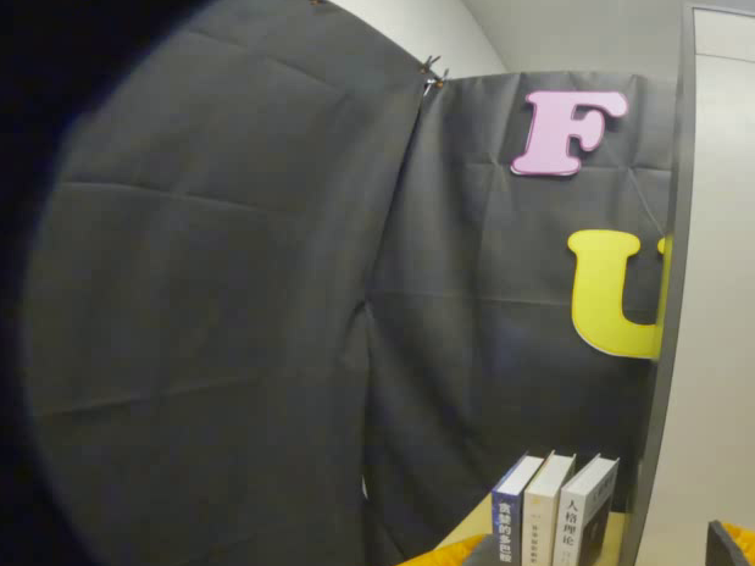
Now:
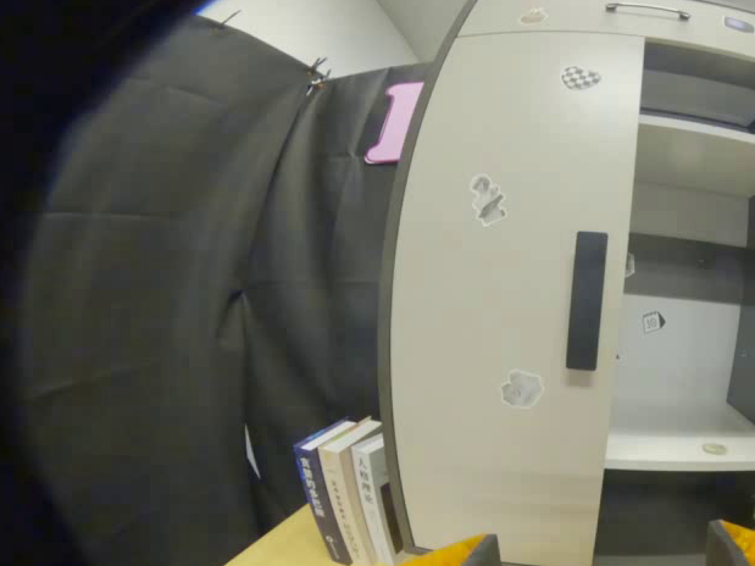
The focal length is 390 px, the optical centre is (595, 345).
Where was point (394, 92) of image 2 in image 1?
[535, 99]
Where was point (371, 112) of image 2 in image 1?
[510, 119]
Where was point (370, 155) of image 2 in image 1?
[516, 165]
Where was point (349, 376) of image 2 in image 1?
[495, 402]
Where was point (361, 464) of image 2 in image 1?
[571, 505]
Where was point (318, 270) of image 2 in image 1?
[459, 283]
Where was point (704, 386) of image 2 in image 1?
out of view
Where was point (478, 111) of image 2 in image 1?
[754, 146]
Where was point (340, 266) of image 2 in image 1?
[486, 281]
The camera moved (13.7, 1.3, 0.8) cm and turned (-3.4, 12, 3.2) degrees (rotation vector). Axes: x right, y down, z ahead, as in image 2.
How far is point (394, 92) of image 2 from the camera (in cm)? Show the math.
Same point in image 1: (535, 99)
Lens distortion: too large to triangulate
Depth by eye ≈ 60.9 cm
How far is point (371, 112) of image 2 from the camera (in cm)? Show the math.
Same point in image 1: (510, 119)
Lens distortion: too large to triangulate
Depth by eye ≈ 60.7 cm
